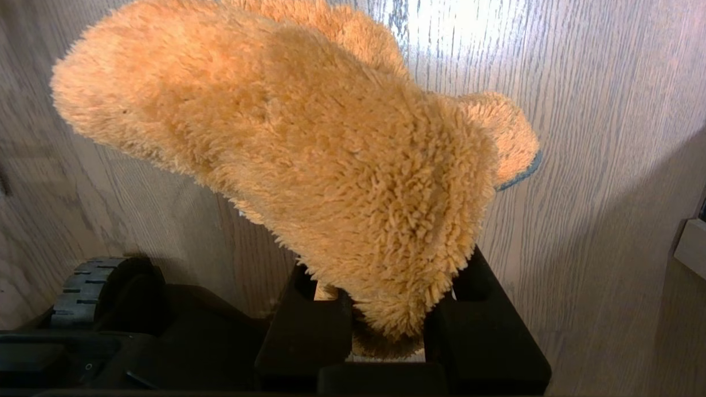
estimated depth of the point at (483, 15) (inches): 15.1
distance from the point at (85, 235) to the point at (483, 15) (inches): 23.5
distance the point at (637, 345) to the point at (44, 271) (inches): 36.8
